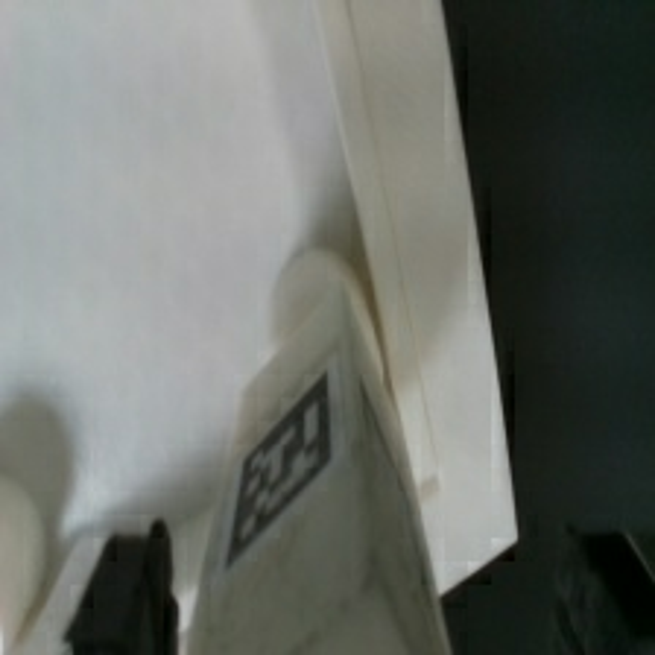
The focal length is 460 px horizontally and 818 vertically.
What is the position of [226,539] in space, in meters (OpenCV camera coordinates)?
(-0.018, 0.021, 0.078)

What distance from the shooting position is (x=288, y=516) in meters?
0.070

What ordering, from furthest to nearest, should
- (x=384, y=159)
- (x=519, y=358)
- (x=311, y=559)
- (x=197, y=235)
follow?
1. (x=519, y=358)
2. (x=197, y=235)
3. (x=384, y=159)
4. (x=311, y=559)

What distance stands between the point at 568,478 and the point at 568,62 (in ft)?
0.272

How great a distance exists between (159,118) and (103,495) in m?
0.072

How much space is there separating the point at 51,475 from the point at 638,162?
197mm

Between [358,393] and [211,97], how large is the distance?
3.01 inches

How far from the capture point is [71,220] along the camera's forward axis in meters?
0.134

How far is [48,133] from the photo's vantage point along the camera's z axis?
0.129 metres

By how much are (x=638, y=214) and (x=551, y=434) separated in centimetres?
5.0

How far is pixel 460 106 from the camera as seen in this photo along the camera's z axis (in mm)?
141

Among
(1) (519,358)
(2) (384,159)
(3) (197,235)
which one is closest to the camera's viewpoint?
(2) (384,159)

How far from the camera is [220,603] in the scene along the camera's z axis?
69mm

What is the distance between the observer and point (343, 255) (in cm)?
14.2

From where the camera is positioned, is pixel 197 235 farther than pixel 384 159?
Yes

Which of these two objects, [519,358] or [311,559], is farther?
[519,358]

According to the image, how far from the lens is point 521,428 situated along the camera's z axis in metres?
0.164

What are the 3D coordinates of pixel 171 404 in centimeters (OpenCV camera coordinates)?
(-5.1, 1.5, 14.7)

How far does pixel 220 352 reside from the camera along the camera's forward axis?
0.477 feet

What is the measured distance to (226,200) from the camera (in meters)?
0.137

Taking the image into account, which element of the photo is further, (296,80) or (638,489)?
(638,489)

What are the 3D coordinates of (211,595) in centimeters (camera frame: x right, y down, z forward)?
(-1.9, 2.4, 7.1)

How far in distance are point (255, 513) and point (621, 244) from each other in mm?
138
